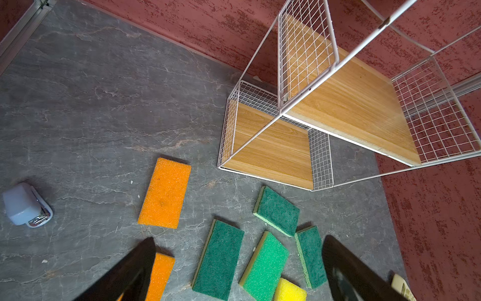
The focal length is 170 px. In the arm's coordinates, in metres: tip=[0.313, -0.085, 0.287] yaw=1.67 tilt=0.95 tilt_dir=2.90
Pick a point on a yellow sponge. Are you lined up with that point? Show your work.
Yellow sponge: at (293, 290)
Spot straight below the gripper: (174, 234)
Error right in the picture ≈ 0.258 m
Error up in the picture ≈ -0.107 m
Picture right, in the arm's axes = (cos(yaw), sin(yaw)) = (cos(1.67), sin(1.67)) = (-0.099, 0.995)
Picture up, in the arm's axes = (-sin(yaw), cos(yaw)) = (-0.995, -0.099)
Move = error right × picture right + error up × picture up = 0.258 × (-0.099, 0.995) + (-0.107) × (-0.995, -0.099) = (0.081, 0.267) m
New position = tip + move = (0.313, -0.085) + (0.081, 0.267) = (0.394, 0.182) m
Distance to move = √(0.081² + 0.267²) = 0.279 m
Lined up (within 0.02 m)? 0.279 ≥ 0.02, so no
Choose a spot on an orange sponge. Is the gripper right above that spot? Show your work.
Orange sponge: at (166, 192)
Spot straight below the gripper: (174, 234)
Error right in the picture ≈ -0.028 m
Error up in the picture ≈ 0.069 m
Picture right, in the arm's axes = (cos(yaw), sin(yaw)) = (cos(1.67), sin(1.67)) = (-0.099, 0.995)
Picture up, in the arm's axes = (-sin(yaw), cos(yaw)) = (-0.995, -0.099)
Move = error right × picture right + error up × picture up = -0.028 × (-0.099, 0.995) + 0.069 × (-0.995, -0.099) = (-0.066, -0.035) m
New position = tip + move = (0.313, -0.085) + (-0.066, -0.035) = (0.247, -0.120) m
Distance to move = √((-0.066)² + (-0.035)²) = 0.075 m
Lined up (within 0.02 m)? 0.075 ≥ 0.02, so no
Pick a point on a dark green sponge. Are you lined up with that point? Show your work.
Dark green sponge: at (274, 210)
Spot straight below the gripper: (174, 234)
Error right in the picture ≈ 0.222 m
Error up in the picture ≈ 0.046 m
Picture right, in the arm's axes = (cos(yaw), sin(yaw)) = (cos(1.67), sin(1.67)) = (-0.099, 0.995)
Picture up, in the arm's axes = (-sin(yaw), cos(yaw)) = (-0.995, -0.099)
Move = error right × picture right + error up × picture up = 0.222 × (-0.099, 0.995) + 0.046 × (-0.995, -0.099) = (-0.068, 0.216) m
New position = tip + move = (0.313, -0.085) + (-0.068, 0.216) = (0.245, 0.131) m
Distance to move = √((-0.068)² + 0.216²) = 0.226 m
Lined up (within 0.02 m)? 0.226 ≥ 0.02, so no
